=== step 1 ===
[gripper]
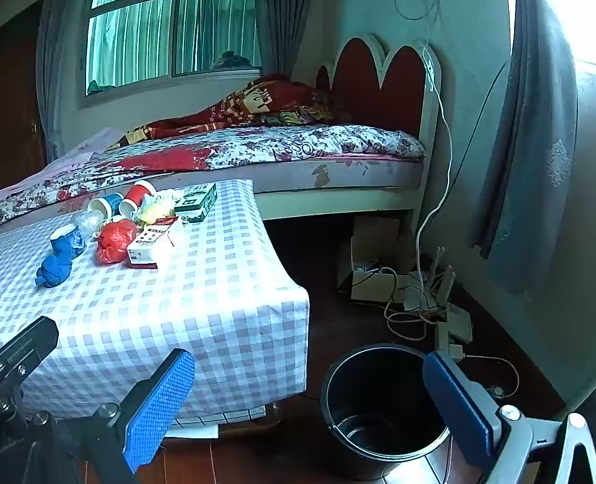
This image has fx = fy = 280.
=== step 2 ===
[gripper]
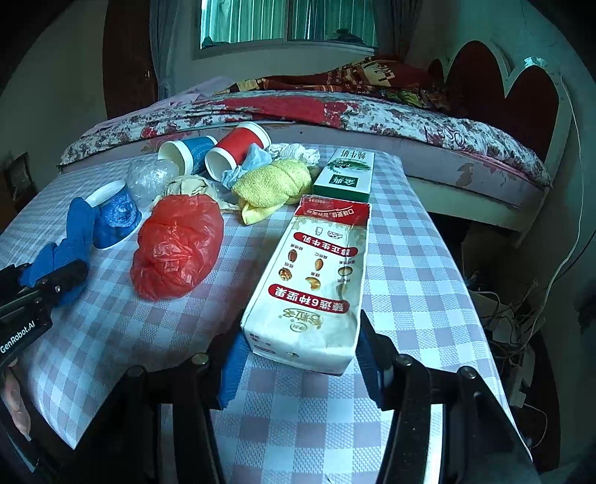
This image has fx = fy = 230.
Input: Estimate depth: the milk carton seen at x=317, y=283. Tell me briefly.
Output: 10.6 cm or so.
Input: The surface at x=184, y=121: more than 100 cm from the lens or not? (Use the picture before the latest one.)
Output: yes
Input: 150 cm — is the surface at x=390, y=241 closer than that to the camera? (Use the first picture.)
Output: yes
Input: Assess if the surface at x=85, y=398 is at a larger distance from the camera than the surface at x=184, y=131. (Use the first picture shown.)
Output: no
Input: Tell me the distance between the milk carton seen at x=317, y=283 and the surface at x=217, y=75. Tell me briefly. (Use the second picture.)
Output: Roughly 208.7 cm in a straight line.
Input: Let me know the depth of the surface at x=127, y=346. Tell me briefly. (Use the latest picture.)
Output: I'd say 11.6 cm.
